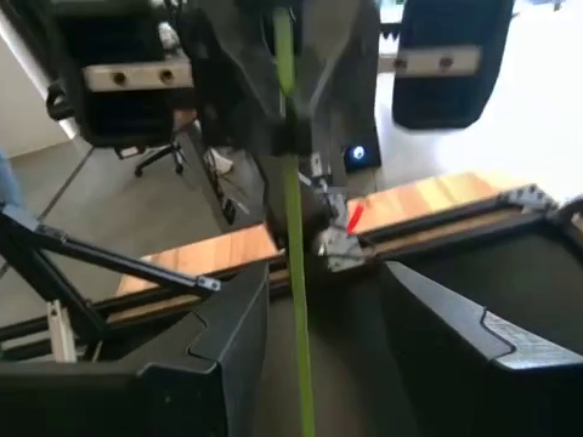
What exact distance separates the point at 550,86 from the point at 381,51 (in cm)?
297.7

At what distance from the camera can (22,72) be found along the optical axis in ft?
11.839

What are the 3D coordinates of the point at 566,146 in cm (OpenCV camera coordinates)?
(143.7, -37.7, 201.7)

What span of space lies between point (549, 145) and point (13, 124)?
448.6 centimetres

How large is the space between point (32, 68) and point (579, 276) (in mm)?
4495

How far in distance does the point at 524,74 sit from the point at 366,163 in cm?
147.3

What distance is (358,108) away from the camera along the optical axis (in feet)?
0.521

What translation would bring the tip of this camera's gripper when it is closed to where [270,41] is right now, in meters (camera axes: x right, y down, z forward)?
(-0.020, -0.084, 0.039)

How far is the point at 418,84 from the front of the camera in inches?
7.05

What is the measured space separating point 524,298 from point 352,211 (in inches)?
11.84

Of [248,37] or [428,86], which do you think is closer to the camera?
[248,37]

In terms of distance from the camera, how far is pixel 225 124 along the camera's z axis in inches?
6.46

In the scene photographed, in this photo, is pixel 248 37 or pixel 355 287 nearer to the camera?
pixel 248 37

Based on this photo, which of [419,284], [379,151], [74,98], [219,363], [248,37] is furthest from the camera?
[379,151]

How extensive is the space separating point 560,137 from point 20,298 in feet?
10.146

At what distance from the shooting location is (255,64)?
13.8 cm

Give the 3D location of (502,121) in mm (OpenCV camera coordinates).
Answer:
(1281, -587, 2359)

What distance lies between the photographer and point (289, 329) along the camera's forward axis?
55.8cm

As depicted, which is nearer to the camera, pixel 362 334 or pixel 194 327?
pixel 194 327

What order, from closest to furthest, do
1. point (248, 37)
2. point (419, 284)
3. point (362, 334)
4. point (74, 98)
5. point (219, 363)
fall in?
point (219, 363) → point (419, 284) → point (248, 37) → point (74, 98) → point (362, 334)

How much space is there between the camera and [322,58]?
0.447 feet

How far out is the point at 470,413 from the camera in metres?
0.064

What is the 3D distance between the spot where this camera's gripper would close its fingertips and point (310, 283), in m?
0.496

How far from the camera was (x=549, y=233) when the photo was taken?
0.557 m

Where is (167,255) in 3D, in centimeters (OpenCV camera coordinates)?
(-24.0, 7.1, 76.5)

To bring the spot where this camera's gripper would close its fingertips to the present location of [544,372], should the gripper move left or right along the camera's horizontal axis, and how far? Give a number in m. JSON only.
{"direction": "right", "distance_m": 0.021}

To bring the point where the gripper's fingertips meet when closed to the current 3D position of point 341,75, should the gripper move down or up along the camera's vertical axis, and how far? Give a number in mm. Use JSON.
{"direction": "up", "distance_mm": 71}
